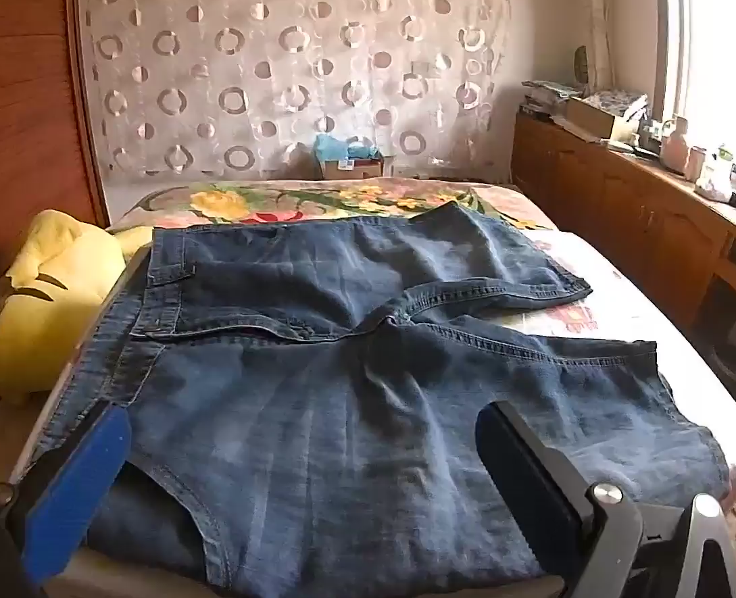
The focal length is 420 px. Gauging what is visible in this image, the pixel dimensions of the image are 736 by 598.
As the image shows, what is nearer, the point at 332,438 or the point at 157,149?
the point at 332,438

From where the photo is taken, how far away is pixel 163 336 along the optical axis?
1.095ft

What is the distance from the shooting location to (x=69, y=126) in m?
0.903

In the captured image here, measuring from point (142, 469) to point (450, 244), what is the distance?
0.441 metres

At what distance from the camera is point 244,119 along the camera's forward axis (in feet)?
6.315

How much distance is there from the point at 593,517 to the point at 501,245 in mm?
533

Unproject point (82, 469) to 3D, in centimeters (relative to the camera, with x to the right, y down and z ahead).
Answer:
(-6.1, 3.9, 6.9)

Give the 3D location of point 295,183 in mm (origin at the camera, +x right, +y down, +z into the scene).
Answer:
(-266, -436, 1509)

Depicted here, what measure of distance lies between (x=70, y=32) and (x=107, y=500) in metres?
1.293

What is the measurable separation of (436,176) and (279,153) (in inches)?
34.69

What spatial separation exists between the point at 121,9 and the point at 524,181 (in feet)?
7.827

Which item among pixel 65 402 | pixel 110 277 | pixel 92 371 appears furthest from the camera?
pixel 110 277

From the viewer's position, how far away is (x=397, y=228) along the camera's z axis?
1.881 ft

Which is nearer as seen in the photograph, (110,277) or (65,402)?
(65,402)

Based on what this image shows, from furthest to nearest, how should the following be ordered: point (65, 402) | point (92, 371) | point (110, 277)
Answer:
1. point (110, 277)
2. point (92, 371)
3. point (65, 402)

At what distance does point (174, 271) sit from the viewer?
1.387 feet

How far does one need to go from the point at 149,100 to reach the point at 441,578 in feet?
7.413

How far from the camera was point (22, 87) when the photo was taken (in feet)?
2.084

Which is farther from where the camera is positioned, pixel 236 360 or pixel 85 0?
pixel 85 0

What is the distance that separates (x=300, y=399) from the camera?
30.2cm

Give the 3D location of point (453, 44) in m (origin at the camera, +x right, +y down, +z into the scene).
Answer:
(0.502, -1.320, 1.870)

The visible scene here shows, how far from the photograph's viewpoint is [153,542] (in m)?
0.180

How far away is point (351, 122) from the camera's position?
2062 millimetres
